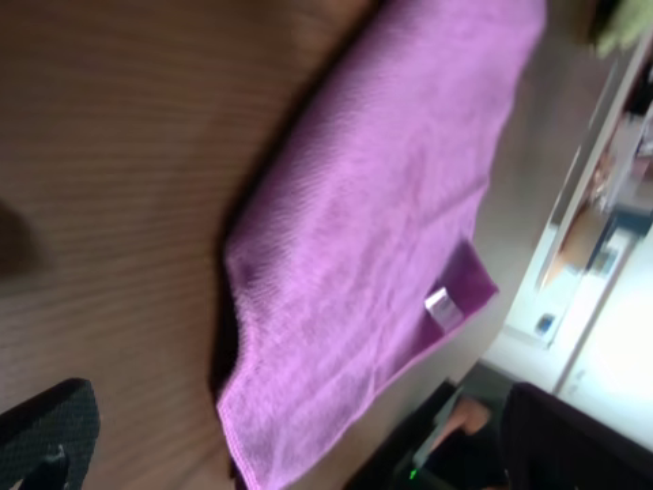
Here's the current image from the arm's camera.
1. To make more packing room between the gripper and the small white tag at (446, 313), which direction should the small white tag at (446, 313) be pushed, as seen from the camera, left or right?
right
2. Would a leftward sideways sweep of the gripper, in the camera's view, be the direction that could clip the small white tag at (446, 313)?
no
